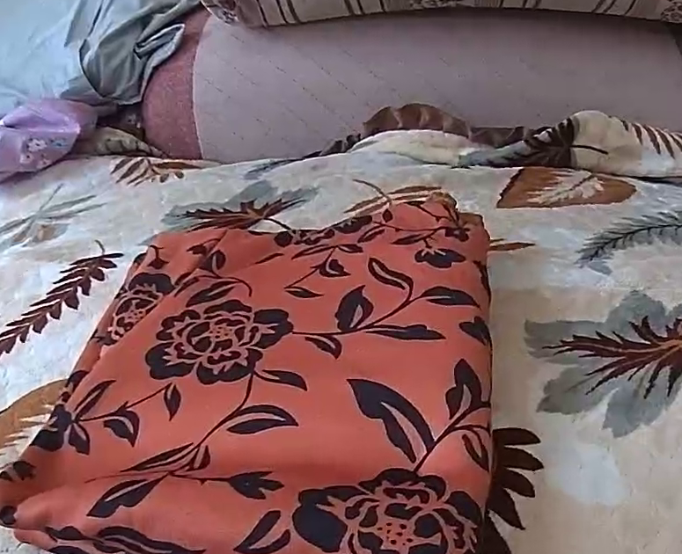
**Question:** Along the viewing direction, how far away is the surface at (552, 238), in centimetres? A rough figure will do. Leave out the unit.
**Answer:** 44

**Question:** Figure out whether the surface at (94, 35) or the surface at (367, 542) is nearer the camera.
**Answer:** surface at (367, 542)

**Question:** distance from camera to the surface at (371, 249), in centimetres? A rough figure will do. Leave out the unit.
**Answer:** 34

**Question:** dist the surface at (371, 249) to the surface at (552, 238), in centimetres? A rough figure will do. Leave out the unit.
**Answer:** 19

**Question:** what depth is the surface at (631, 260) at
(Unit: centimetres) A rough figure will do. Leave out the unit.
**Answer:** 40

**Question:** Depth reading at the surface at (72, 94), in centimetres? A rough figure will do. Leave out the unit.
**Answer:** 66

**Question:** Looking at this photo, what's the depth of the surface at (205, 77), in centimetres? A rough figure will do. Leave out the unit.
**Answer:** 66

